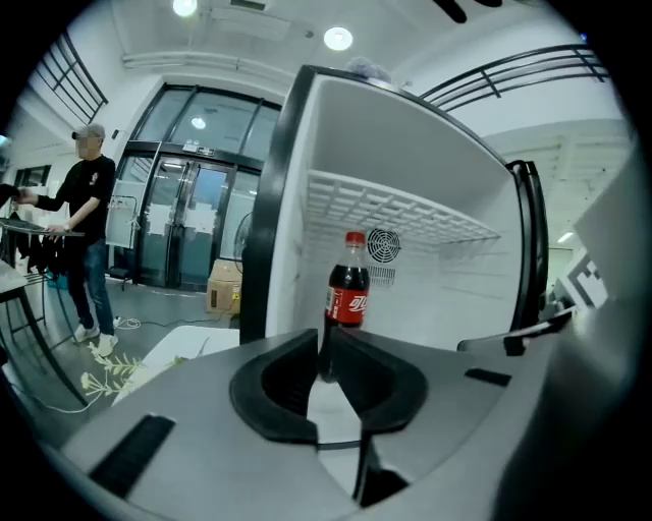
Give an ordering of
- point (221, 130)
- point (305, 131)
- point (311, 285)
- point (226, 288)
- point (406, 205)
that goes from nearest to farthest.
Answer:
point (305, 131), point (406, 205), point (311, 285), point (226, 288), point (221, 130)

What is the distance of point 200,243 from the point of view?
8.019 ft

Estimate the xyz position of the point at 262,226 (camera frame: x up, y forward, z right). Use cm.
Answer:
(2.4, 11.3, -4.8)

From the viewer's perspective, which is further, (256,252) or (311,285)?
(311,285)

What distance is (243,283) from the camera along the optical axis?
112 mm

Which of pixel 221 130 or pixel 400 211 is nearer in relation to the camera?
pixel 400 211

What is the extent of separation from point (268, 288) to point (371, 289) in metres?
0.281

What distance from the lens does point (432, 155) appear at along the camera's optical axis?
7.76 inches

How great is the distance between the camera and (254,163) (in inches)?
106.13

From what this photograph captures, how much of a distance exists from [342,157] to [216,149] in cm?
361.3

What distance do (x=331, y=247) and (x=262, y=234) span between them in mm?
228

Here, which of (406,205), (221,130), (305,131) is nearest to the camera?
(305,131)

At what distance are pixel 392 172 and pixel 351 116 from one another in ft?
0.465

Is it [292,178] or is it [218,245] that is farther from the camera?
[218,245]

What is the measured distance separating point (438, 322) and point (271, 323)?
0.410m

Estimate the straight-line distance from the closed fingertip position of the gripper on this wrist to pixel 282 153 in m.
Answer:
0.148

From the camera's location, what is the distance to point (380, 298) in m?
0.345

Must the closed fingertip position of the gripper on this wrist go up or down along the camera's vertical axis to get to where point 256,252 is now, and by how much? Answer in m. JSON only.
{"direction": "up", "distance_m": 0.057}

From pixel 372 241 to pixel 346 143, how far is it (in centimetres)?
20.2

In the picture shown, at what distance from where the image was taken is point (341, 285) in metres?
0.216

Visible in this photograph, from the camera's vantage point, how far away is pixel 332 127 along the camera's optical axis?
0.186m

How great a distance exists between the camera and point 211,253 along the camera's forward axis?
254.4cm

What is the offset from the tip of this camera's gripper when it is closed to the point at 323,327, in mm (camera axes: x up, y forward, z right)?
(-102, 211, -11)

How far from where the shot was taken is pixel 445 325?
0.299 metres

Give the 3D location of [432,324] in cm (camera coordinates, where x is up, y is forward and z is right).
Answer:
(-17.9, 33.9, 28.6)

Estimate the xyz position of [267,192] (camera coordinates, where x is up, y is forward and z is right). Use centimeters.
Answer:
(5.1, 11.3, -4.6)

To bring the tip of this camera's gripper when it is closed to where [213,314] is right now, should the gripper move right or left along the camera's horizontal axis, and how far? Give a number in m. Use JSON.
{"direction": "left", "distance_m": 1.607}
